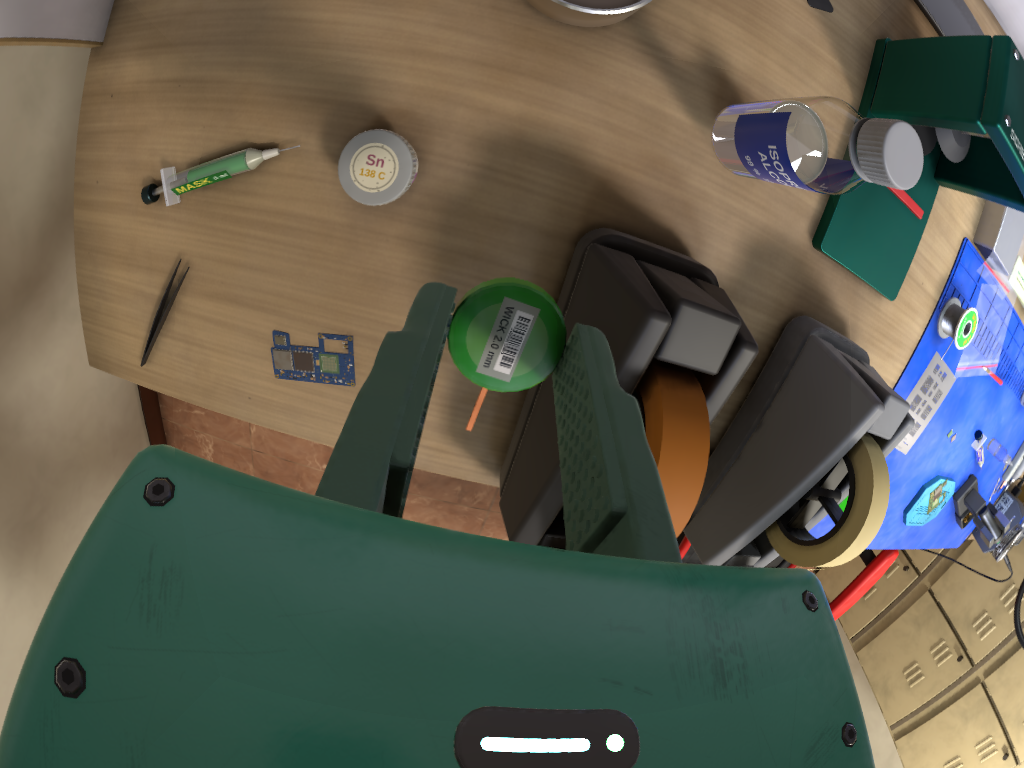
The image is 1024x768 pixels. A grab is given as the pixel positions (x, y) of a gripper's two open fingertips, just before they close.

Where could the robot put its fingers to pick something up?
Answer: [[221, 141], [224, 197]]

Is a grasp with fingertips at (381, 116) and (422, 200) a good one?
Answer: Yes

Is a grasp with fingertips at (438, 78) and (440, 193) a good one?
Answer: No

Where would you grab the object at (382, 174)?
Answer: [[383, 114], [389, 217]]

